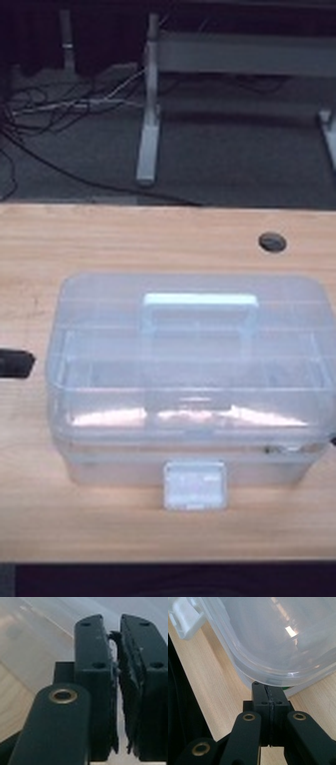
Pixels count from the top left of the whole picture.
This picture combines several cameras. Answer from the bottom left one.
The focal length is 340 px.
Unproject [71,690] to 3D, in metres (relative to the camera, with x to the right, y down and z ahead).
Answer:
(-0.003, 0.002, 0.080)

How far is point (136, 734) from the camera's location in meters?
0.091

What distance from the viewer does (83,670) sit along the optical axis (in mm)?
86

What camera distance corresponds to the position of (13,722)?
254 millimetres

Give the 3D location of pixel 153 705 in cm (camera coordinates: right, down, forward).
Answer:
(1.8, 0.6, 8.6)

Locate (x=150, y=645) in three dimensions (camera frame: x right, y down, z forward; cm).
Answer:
(1.9, -1.0, 9.6)

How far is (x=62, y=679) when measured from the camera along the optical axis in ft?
0.310

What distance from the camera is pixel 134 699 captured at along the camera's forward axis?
0.090 metres

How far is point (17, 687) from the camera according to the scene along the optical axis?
0.264 meters

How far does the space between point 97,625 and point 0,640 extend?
14.8cm

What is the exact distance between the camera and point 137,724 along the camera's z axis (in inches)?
3.52

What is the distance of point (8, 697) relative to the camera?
0.259 metres

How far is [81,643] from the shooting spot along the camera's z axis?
99mm
